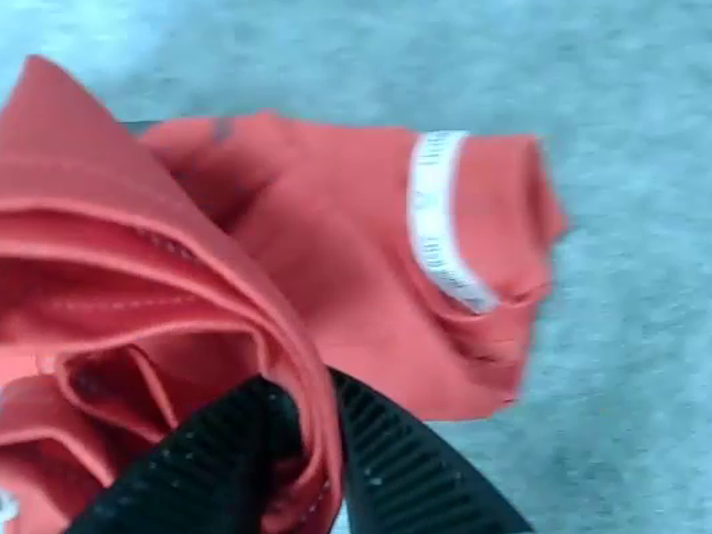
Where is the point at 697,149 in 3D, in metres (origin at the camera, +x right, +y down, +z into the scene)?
(0.110, -0.038, 0.203)

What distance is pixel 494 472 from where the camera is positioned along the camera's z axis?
0.766 feet

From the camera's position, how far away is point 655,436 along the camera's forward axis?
0.756 ft

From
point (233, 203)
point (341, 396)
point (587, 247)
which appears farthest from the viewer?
point (587, 247)

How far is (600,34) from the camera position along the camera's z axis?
19.2 cm

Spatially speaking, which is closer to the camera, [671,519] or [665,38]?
[665,38]

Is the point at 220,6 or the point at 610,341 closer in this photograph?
the point at 220,6

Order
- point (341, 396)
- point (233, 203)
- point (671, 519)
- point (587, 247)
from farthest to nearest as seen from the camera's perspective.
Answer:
point (671, 519)
point (587, 247)
point (233, 203)
point (341, 396)

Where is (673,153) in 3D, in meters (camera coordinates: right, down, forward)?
(0.102, -0.036, 0.203)

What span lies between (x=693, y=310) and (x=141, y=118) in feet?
0.65

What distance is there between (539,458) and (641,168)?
110 millimetres

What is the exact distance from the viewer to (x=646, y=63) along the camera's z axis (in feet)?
0.64

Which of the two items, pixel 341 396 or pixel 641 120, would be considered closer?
pixel 341 396

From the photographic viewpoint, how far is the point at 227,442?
10.2 centimetres

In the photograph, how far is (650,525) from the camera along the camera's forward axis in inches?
9.49

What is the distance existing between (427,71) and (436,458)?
0.433 feet

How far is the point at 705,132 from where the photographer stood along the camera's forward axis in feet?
0.66

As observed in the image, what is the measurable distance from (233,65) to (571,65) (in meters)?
0.10

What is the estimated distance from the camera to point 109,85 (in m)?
0.19

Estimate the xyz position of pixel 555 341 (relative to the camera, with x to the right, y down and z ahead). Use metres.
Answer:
(0.070, 0.026, 0.219)

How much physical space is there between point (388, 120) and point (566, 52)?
0.06 meters

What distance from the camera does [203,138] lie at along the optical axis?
7.24 inches

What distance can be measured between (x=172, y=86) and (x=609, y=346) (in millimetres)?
172
